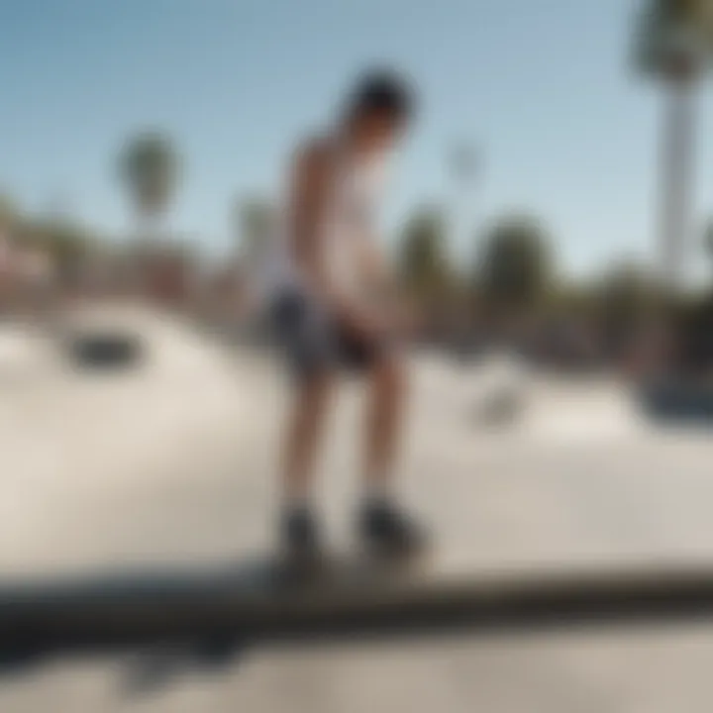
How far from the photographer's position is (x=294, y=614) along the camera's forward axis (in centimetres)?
244

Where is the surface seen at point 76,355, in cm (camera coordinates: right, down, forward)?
(-120, -1, 381)

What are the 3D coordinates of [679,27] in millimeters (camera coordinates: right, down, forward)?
(1927, -1963, 5305)

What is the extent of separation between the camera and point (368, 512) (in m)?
2.83

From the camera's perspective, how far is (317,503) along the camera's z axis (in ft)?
9.41

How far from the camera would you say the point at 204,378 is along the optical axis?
185 inches

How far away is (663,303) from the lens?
139 inches

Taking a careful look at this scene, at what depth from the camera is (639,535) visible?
10.3ft

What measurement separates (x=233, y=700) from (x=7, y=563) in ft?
3.42

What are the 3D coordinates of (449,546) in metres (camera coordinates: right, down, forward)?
(0.30, 0.62, 2.92)

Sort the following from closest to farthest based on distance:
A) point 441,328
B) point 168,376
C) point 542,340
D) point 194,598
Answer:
1. point 194,598
2. point 441,328
3. point 542,340
4. point 168,376

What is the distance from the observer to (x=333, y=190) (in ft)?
8.39

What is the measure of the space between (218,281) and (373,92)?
0.73m

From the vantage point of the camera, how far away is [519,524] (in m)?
3.16

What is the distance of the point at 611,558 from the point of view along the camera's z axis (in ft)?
9.46

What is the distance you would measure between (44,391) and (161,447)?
0.61 metres

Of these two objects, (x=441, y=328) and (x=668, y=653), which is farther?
(x=441, y=328)

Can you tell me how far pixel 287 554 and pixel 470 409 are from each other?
77.6 inches

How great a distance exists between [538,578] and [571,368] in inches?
49.1

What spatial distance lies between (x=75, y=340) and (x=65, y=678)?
1659mm

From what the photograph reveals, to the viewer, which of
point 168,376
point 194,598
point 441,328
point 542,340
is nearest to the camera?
point 194,598

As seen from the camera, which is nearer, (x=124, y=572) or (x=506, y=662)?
(x=506, y=662)

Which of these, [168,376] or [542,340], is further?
[168,376]
